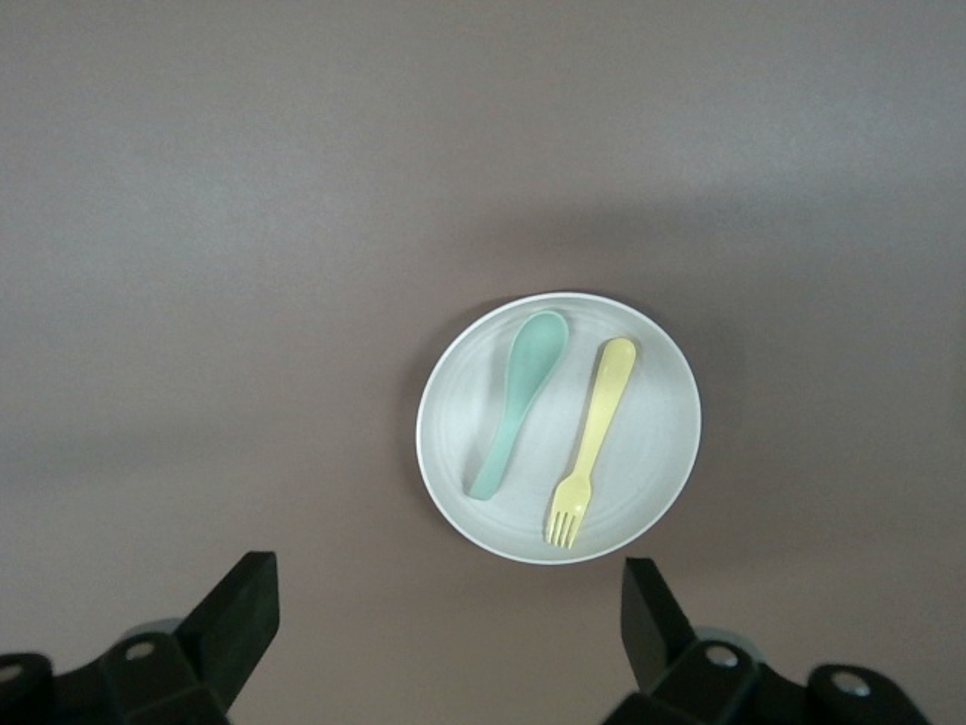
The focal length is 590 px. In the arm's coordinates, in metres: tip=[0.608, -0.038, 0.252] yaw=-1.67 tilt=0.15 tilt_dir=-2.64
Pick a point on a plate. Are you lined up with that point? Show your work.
Plate: at (657, 438)
Spot straight below the gripper: (443, 386)
Error right in the picture ≈ 0.155 m
Error up in the picture ≈ -0.047 m
Picture right, in the arm's axes = (cos(yaw), sin(yaw)) = (cos(-1.67), sin(-1.67)) = (-0.099, -0.995)
Picture up, in the arm's axes = (-sin(yaw), cos(yaw)) = (0.995, -0.099)
Move = error right × picture right + error up × picture up = 0.155 × (-0.099, -0.995) + (-0.047) × (0.995, -0.099) = (-0.062, -0.150) m
Target = tip + move = (0.608, -0.038) + (-0.062, -0.150) = (0.546, -0.188) m
Distance to move = √((-0.062)² + (-0.150)²) = 0.162 m
Lined up (within 0.02 m)? 0.162 ≥ 0.02, so no
